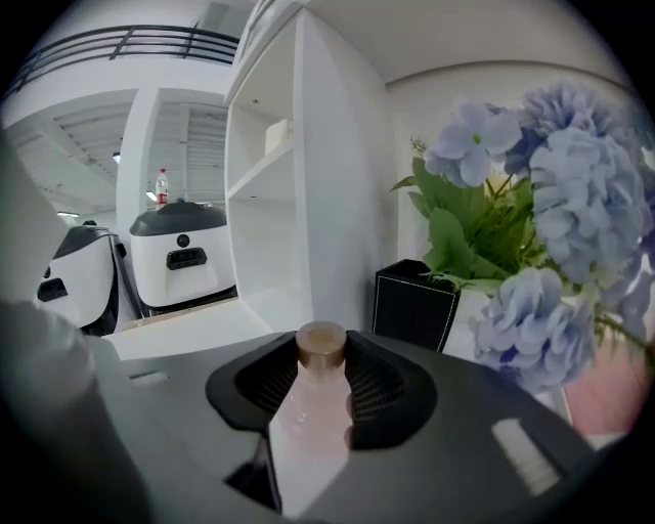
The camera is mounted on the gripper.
Input: How far apart are the spot at pixel (x=308, y=239) and the spot at pixel (x=197, y=263) in real space, point to point, in mm? Just the number.
Output: 692
Input: Is a black box in the frame? Write 1 for yes and 0 for no.
Output: 1
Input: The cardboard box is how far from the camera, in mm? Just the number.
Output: No cardboard box visible
